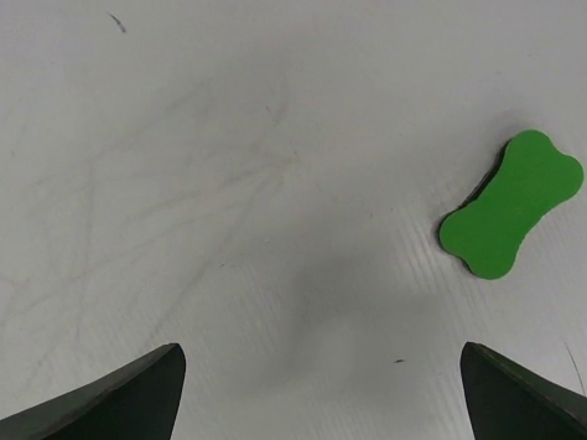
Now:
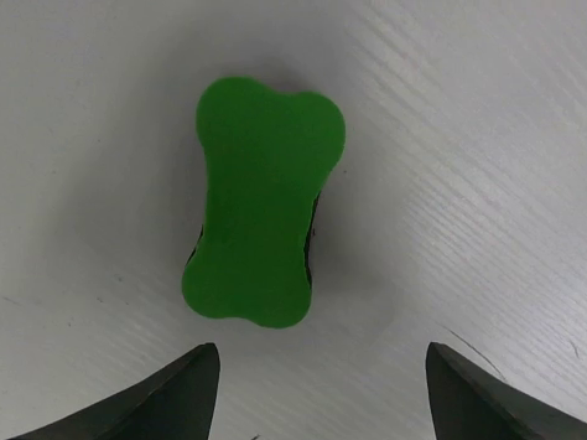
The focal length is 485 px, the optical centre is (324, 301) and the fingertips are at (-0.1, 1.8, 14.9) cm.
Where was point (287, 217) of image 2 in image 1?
[525, 215]
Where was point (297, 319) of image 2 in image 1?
[496, 276]
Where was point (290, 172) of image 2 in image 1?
[540, 192]
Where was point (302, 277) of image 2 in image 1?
[514, 252]
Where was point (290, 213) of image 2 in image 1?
[528, 213]
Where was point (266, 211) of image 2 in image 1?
[516, 205]
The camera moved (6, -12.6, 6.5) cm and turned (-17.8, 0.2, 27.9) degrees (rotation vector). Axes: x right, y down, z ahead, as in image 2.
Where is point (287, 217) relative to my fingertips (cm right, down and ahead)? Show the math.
In image 1: (525, 215)
Lens distortion: small
Corrected for the turn = (525, 215) rotated by (17.8, -0.2, -27.9) degrees = (440, -51)
Shift in y = -51 - 217 = -268 px
Pixels from centre = -51 - 301 = -352 px
Depth = (focal length · move down - pixels from centre · move ahead) / shift = (485 · (-12.6) - (-352) · 6.5) / (-268) = (-6111 - (-2288)) / (-268) = -3823 / (-268) = 14.3 cm
Right of the camera = (x - centre x) · depth / focal length = (287 - 324) · 14.3 / 485 = -1.1 cm
Down from the camera = (y - centre y) · depth / focal length = (217 - 301) · 14.3 / 485 = -2.5 cm
From the fingertips = (right, down, depth) - fingertips = (-1.1, -2.5, 14.3) - (-0.1, 1.8, 14.9) = (-1.0, -4.3, -0.6) cm
Between the fingers? no
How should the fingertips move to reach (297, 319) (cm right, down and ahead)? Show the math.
In image 1: (496, 276)
Lens distortion: small
Corrected for the turn = (496, 276) rotated by (17.8, -0.2, -27.9) degrees = (437, 36)
Shift in y = 36 - 319 = -283 px
Pixels from centre = 36 - 301 = -265 px
Depth = (focal length · move down - pixels from centre · move ahead) / shift = (485 · (-12.6) - (-265) · 6.5) / (-283) = (-6111 - (-1722.5)) / (-283) = -4388.5 / (-283) = 15.5 cm
Right of the camera = (x - centre x) · depth / focal length = (297 - 324) · 15.5 / 485 = -0.9 cm
Down from the camera = (y - centre y) · depth / focal length = (319 - 301) · 15.5 / 485 = 0.6 cm
From the fingertips = (right, down, depth) - fingertips = (-0.9, 0.6, 15.5) - (-0.1, 1.8, 14.9) = (-0.8, -1.2, 0.6) cm
Between the fingers? maybe
